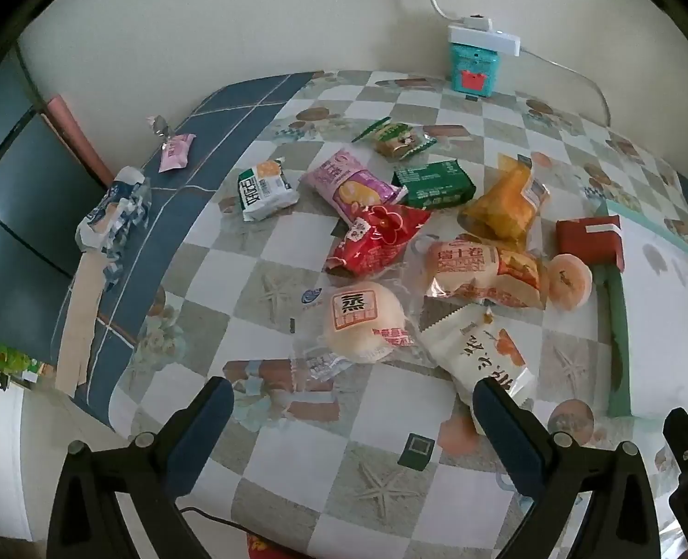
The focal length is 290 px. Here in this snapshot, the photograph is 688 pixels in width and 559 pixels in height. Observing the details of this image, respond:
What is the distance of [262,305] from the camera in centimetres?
23.6

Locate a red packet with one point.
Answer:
(378, 240)

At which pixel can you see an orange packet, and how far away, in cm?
(503, 207), 20.4 cm

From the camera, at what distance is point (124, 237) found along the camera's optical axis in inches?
12.48

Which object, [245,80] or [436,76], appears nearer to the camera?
[436,76]

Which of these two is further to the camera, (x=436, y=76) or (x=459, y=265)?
(x=436, y=76)

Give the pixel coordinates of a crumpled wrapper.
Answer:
(117,212)

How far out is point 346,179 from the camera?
0.793ft

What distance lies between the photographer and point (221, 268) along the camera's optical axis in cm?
26.3

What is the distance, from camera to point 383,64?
42.1 cm

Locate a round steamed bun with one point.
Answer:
[363, 320]

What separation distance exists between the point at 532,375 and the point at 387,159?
0.259m

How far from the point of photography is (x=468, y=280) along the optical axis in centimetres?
18.1

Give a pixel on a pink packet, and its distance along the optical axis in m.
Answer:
(176, 152), 0.355 m

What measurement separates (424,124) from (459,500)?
1.320ft

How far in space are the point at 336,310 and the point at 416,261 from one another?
9.3 centimetres

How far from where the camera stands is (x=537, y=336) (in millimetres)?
186

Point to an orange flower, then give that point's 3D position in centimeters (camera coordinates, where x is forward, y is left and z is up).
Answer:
(484, 357), at (17.1, -9.6, -5.2)

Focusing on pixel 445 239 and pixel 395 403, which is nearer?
pixel 395 403

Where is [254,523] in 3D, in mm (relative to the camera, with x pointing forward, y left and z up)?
(145, 69, -179)

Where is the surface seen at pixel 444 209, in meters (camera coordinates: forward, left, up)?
(0.257, -0.096, 0.069)

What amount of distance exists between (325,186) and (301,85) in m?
0.340

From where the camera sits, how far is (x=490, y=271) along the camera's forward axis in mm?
175
